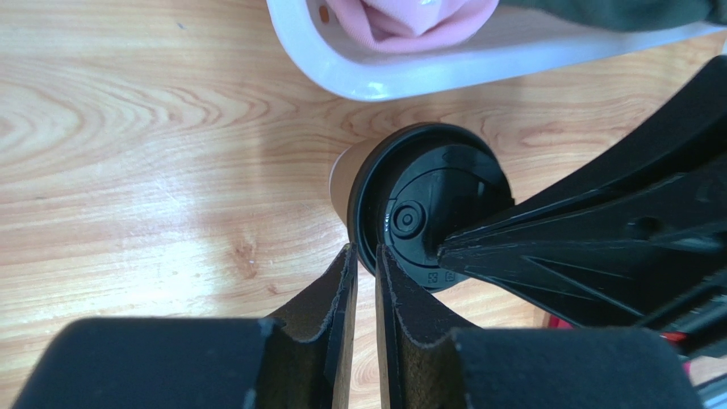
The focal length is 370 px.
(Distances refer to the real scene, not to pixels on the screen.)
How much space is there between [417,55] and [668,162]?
102mm

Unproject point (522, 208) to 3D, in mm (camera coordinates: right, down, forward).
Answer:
(64, 0, 154)

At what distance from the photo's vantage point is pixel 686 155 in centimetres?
12.0

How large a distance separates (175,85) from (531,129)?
10.68 inches

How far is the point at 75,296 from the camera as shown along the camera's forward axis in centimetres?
21.8

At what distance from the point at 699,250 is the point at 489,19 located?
12.8 cm

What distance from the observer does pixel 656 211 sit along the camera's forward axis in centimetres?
11.5

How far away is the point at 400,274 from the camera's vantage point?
109 millimetres

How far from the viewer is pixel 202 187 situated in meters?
0.230

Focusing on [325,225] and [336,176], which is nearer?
[336,176]

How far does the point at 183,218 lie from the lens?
230 millimetres

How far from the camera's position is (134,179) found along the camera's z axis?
216mm

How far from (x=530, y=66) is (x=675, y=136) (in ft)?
0.235

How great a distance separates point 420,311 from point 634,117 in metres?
0.388

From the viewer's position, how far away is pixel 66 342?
0.033 m

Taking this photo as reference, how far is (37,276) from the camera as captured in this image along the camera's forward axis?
209mm

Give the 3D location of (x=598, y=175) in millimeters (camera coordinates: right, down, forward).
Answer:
(87, -12, 138)

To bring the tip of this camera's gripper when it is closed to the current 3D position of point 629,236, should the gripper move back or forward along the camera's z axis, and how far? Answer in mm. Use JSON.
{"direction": "back", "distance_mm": 30}

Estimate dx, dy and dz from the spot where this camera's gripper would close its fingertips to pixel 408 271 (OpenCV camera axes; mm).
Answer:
(20, 12, 29)

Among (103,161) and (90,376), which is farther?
(103,161)

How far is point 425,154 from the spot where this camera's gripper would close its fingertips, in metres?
0.053

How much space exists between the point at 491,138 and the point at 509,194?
0.129 meters

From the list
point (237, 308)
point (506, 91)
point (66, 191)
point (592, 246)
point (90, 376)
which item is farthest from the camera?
point (506, 91)

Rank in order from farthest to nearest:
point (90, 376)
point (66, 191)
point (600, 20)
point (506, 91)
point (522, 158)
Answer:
point (522, 158) → point (506, 91) → point (66, 191) → point (600, 20) → point (90, 376)

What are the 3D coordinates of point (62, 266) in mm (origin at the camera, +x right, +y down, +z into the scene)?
(-178, 34, 212)

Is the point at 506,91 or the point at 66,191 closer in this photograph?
the point at 66,191

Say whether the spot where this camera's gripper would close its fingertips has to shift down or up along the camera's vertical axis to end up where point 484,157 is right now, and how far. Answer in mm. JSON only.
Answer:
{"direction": "up", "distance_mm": 43}
